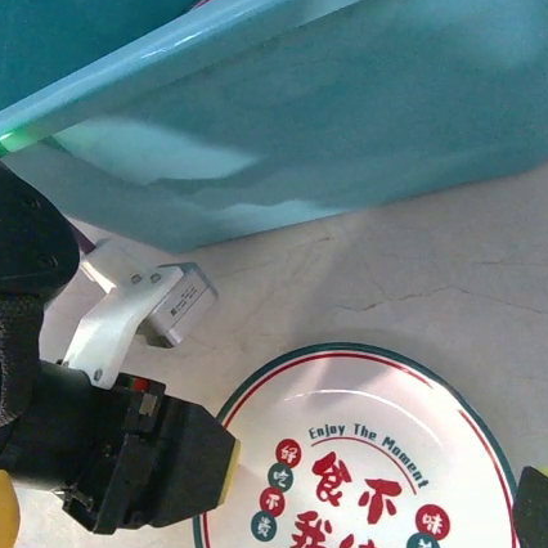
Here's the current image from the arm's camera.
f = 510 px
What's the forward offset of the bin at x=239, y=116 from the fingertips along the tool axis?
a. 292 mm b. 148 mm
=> b.
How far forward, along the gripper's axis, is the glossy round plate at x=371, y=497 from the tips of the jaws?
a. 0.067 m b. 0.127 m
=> b.
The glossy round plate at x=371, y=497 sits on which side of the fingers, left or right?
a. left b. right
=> b.
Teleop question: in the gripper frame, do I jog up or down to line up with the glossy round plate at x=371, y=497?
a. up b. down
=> b.
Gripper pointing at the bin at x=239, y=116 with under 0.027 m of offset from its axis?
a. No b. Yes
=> a.
